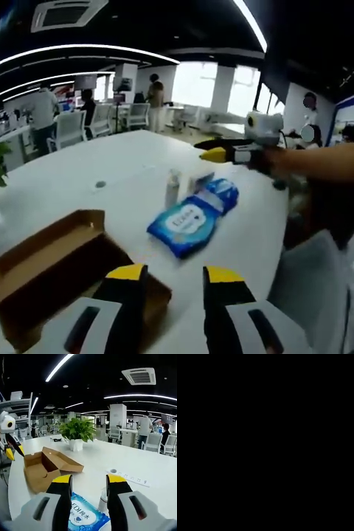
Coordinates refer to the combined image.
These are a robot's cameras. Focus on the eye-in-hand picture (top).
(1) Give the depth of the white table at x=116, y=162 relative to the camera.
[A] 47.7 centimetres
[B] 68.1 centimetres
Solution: [B] 68.1 centimetres
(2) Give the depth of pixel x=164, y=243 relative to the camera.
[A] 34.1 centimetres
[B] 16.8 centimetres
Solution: [A] 34.1 centimetres
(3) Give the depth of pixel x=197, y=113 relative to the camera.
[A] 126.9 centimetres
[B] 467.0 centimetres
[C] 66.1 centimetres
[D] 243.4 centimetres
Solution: [B] 467.0 centimetres
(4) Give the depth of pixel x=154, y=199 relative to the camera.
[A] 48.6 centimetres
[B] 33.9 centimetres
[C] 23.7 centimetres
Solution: [A] 48.6 centimetres
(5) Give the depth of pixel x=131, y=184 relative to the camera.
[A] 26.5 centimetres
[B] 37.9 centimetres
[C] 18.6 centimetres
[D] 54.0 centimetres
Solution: [D] 54.0 centimetres
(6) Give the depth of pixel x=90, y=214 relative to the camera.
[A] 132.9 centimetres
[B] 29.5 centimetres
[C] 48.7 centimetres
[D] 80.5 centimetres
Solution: [B] 29.5 centimetres
